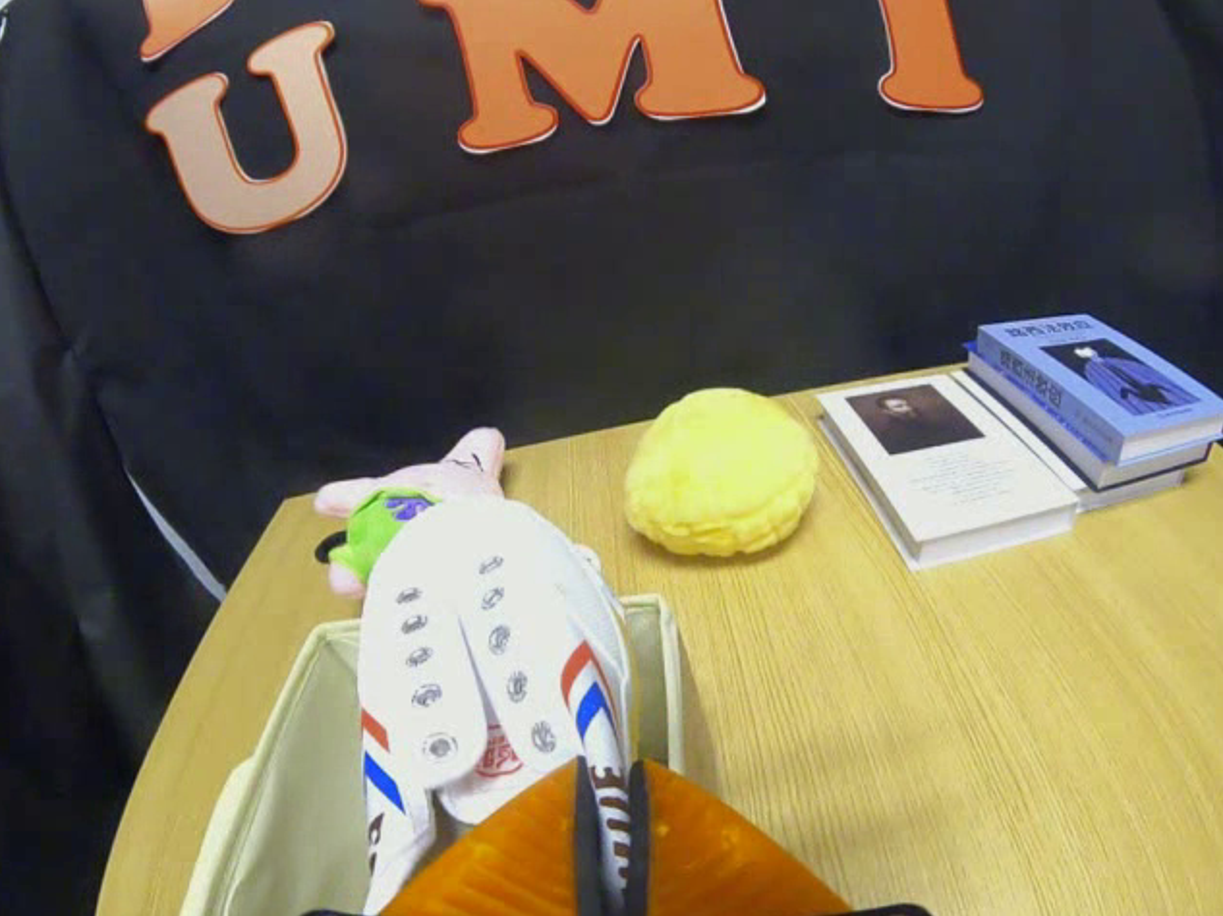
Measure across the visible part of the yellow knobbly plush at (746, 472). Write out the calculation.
Real size ≈ 14.6 cm
Edges: (628, 472), (814, 472)
Size in pixels = 814 − 628 = 186 px
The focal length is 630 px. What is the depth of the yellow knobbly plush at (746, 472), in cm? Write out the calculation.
Distance = focal length × real size / size in pixels = 630 × 14.6 / 186 = 49.5 cm
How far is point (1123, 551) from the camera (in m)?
0.396
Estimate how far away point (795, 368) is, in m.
0.794
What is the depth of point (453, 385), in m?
0.795
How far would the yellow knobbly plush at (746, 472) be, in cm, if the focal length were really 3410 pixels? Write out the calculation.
Distance = focal length × real size / size in pixels = 3410 × 14.6 / 186 = 267.7 cm
